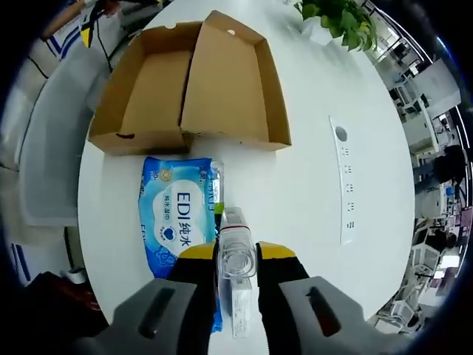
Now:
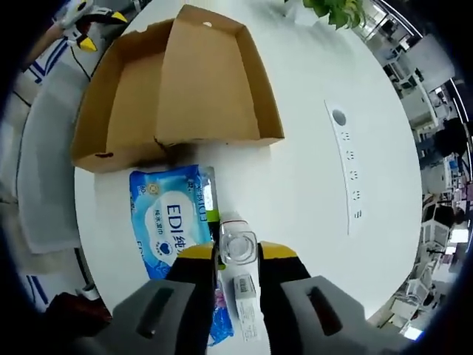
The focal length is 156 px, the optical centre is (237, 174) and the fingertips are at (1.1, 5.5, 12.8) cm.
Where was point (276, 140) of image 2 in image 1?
[283, 146]
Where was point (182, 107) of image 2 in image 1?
[206, 104]
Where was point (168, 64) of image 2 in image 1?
[196, 63]
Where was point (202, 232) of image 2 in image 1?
[208, 221]
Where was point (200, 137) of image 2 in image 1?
[222, 132]
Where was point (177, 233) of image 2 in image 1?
[184, 220]
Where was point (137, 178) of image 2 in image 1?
[151, 164]
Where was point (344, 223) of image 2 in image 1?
[337, 232]
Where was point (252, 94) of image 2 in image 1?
[265, 101]
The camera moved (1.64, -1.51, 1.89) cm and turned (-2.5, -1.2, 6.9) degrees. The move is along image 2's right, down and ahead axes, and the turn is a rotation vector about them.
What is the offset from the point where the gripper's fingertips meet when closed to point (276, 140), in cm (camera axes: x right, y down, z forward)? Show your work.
In image 1: (283, 146)
Lens distortion: small
Corrected for the turn = (283, 146) rotated by (2.5, 1.2, -6.9) degrees = (283, 133)
Parallax in x = 283 − 276 = 7 px, too small to triangulate
Depth ≈ 20.4 cm
Right of the camera ≈ 5.3 cm
Down from the camera ≈ -4.6 cm
From the fingertips = (right, down, depth) − fingertips = (5.3, -4.6, 20.4) − (1.1, 5.5, 12.8) = (4.2, -10.1, 7.6) cm
Would closing now pinch that exact spot? no
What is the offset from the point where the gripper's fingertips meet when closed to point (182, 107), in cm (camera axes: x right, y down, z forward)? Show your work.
In image 1: (206, 104)
Lens distortion: too large to triangulate
Depth ≈ 16.4 cm
Right of the camera ≈ -6.4 cm
Down from the camera ≈ -7.9 cm
From the fingertips = (right, down, depth) − fingertips = (-6.4, -7.9, 16.4) − (1.1, 5.5, 12.8) = (-7.5, -13.4, 3.6) cm
Would closing now pinch that exact spot? no
